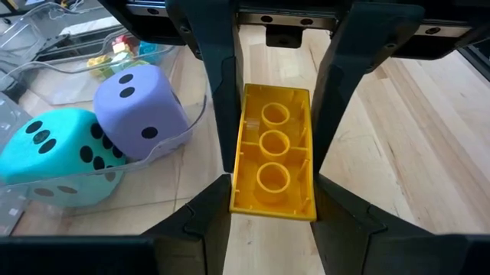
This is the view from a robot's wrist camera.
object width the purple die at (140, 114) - 80 millimetres
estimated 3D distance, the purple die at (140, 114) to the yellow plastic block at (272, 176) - 196 millimetres
